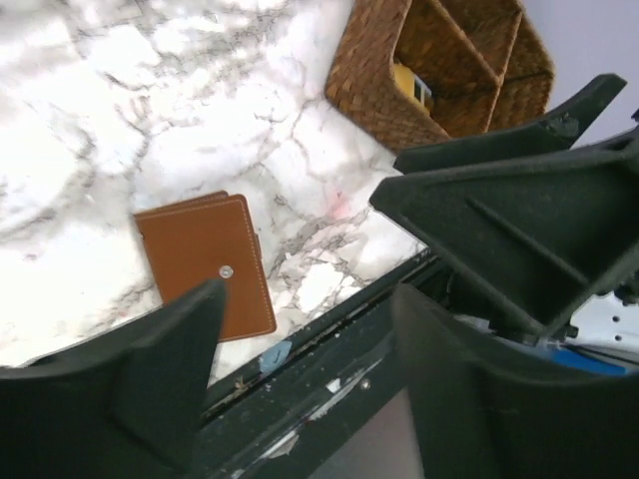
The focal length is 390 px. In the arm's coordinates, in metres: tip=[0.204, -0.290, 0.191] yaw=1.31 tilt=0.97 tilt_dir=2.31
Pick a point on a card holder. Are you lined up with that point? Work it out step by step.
Card holder: at (201, 239)
Spot straight below the gripper: (172, 252)
Offset right in the picture: about 0.016 m
Offset up in the picture: about 0.009 m
Picture right, in the arm's axes = (cos(yaw), sin(yaw)) = (cos(1.31), sin(1.31)) = (0.258, 0.966)
Picture up, in the arm's axes = (-sin(yaw), cos(yaw)) = (-0.966, 0.258)
Move = offset right * picture right + offset up * picture up = 0.016 * (0.258, 0.966) + 0.009 * (-0.966, 0.258) = (-0.005, 0.018) m
New position = tip + move = (0.204, -0.290) + (-0.005, 0.018) = (0.199, -0.272) m
Length of the move = sqrt((-0.005)^2 + 0.018^2) = 0.019 m
Lined up (within 0.02 m)? 0.019 < 0.02, so yes
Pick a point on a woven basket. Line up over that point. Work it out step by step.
Woven basket: at (500, 59)
Spot straight below the gripper: (172, 252)
Offset right in the picture: about 0.329 m
Offset up in the picture: about 0.185 m
Picture right, in the arm's axes = (cos(yaw), sin(yaw)) = (cos(1.31), sin(1.31)) = (0.258, 0.966)
Picture up, in the arm's axes = (-sin(yaw), cos(yaw)) = (-0.966, 0.258)
Move = offset right * picture right + offset up * picture up = 0.329 * (0.258, 0.966) + 0.185 * (-0.966, 0.258) = (-0.094, 0.366) m
New position = tip + move = (0.204, -0.290) + (-0.094, 0.366) = (0.110, 0.076) m
Length of the move = sqrt((-0.094)^2 + 0.366^2) = 0.378 m
Lined up before moving (within 0.02 m)? 0.378 >= 0.02, so no
